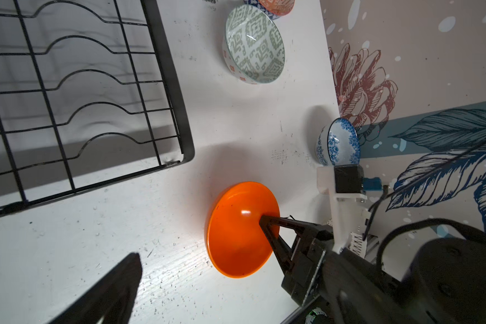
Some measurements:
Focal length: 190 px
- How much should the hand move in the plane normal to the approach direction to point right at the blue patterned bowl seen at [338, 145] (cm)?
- Go 26.0 centimetres to the right and 9.6 centimetres down.
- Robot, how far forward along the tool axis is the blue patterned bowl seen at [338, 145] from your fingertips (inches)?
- About 13.4 inches.
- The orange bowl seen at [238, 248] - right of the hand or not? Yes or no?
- yes
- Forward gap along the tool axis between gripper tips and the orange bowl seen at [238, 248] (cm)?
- Around 12.8 centimetres forward.
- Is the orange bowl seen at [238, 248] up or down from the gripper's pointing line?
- In the tool frame, pointing straight at the orange bowl seen at [238, 248] requires the gripper to move down.
